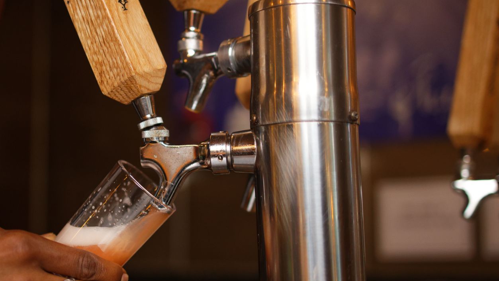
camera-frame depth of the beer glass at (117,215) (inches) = 24.2
